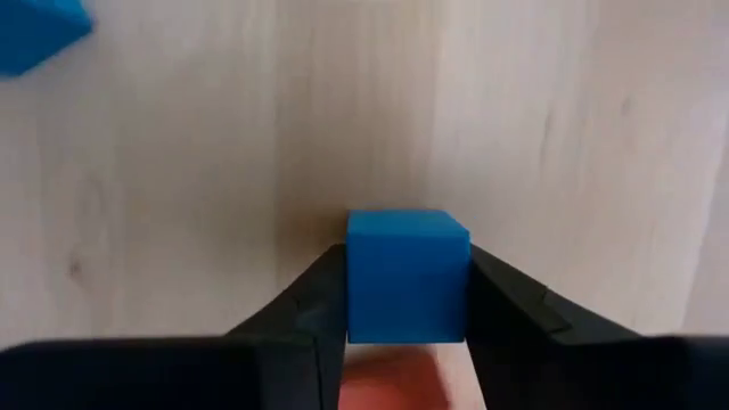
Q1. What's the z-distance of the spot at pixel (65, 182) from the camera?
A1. 116 millimetres.

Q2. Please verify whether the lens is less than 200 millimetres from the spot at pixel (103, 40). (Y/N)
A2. Y.

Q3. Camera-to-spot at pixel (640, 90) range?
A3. 115 millimetres.

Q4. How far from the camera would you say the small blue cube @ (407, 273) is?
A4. 92 millimetres.

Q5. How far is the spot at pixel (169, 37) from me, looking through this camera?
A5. 109 millimetres.

